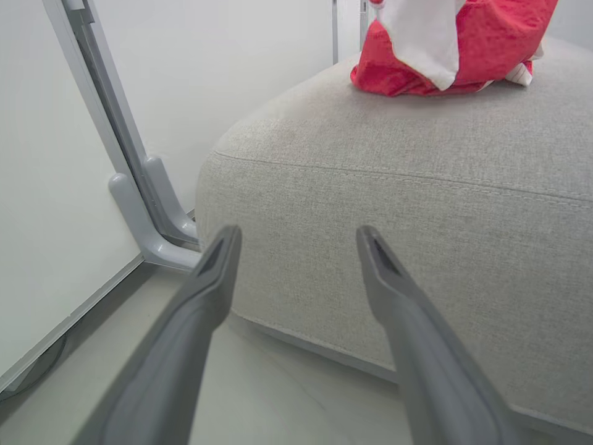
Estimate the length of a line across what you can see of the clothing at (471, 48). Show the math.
Real size ≈ 16.6 cm
Edges: (362, 48), (542, 48)
Size in pixels = 542 - 362 = 180 px
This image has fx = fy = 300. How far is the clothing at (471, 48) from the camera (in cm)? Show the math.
Distance = focal length · real size / size in pixels = 300 · 16.6 / 180 = 27.7 cm
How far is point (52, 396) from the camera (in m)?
0.443
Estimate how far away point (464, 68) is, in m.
0.274
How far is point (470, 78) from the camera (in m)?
0.278
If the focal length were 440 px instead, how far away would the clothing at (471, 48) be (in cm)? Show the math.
Distance = focal length · real size / size in pixels = 440 · 16.6 / 180 = 40.6 cm
